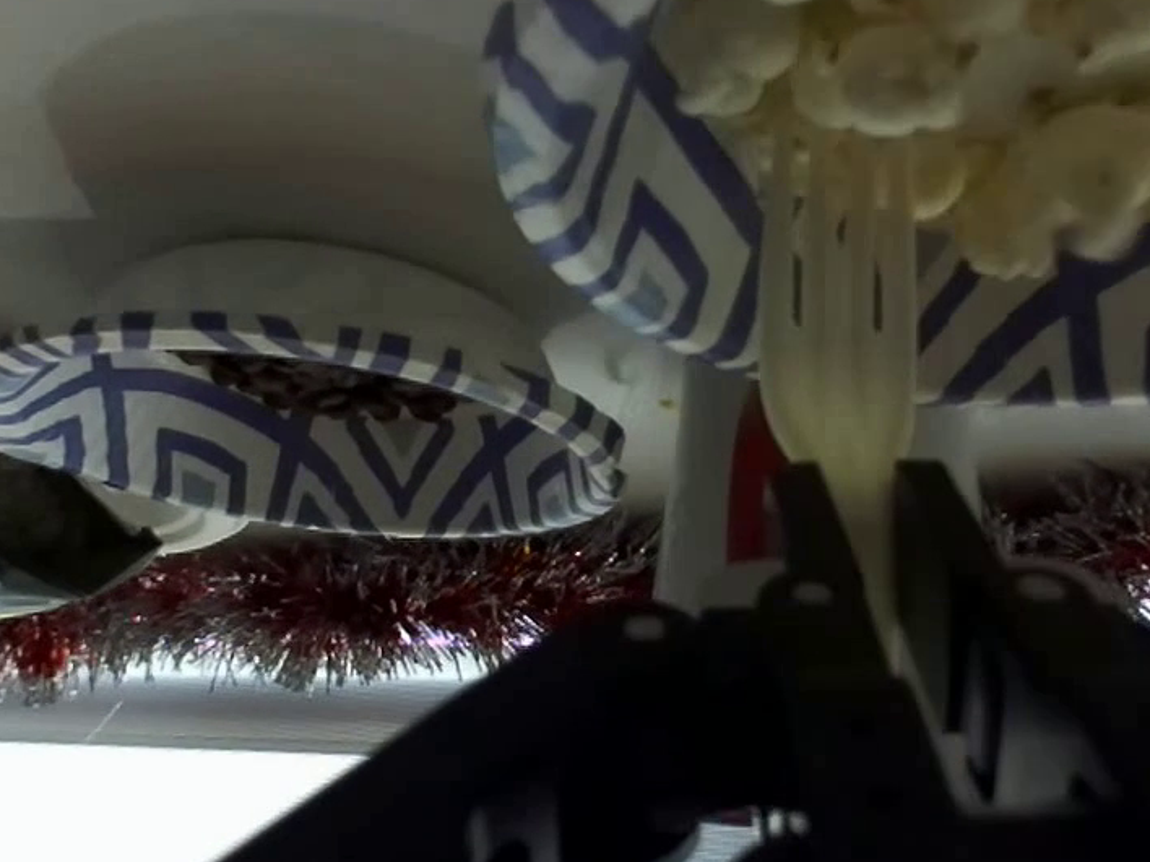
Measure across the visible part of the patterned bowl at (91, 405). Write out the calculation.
Actual span ≈ 12.2 cm
Opposite edges: (0, 340), (618, 432)
Span in the image = √((618 − 0)² + (432 − 340)²) = 625 px
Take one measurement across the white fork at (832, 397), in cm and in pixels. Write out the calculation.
Actual span ≈ 2.2 cm
Opposite edges: (761, 397), (913, 399)
Span in the image = √((913 − 761)² + (399 − 397)²) = 152 px
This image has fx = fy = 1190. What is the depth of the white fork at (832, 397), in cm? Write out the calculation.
Distance = focal length × actual span ÷ span in the image = 1190 × 2.2 ÷ 152 = 17.2 cm
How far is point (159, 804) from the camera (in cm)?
66.9
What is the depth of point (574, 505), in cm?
30.9
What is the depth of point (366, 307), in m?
0.228
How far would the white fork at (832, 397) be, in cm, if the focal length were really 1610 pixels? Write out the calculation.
Distance = focal length × actual span ÷ span in the image = 1610 × 2.2 ÷ 152 = 23.3 cm
